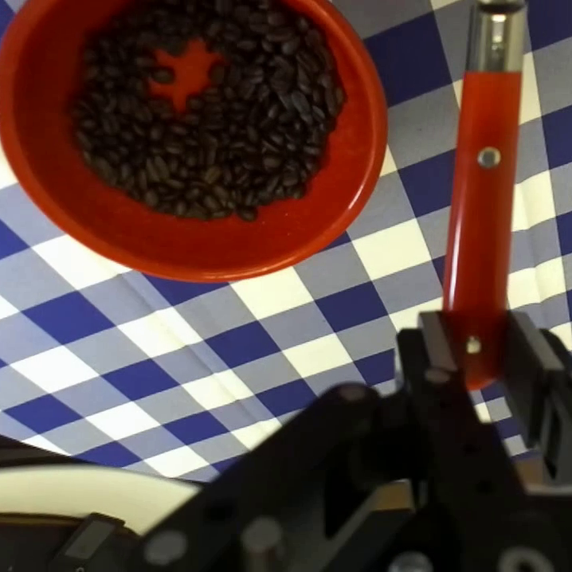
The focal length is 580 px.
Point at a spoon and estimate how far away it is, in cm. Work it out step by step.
Position in the image: (480, 205)
Opposite edges: (453, 191), (513, 195)
Apparent size = sqrt((513 - 453)**2 + (195 - 191)**2) = 60 px
Real size ~ 1.6 cm
Distance from the camera = focal length * real size / apparent size = 580 * 1.6 / 60 = 15.5 cm
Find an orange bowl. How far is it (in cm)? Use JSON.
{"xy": [174, 247], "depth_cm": 30.9}
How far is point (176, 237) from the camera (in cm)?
31.2
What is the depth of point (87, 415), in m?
0.476
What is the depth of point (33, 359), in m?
0.418
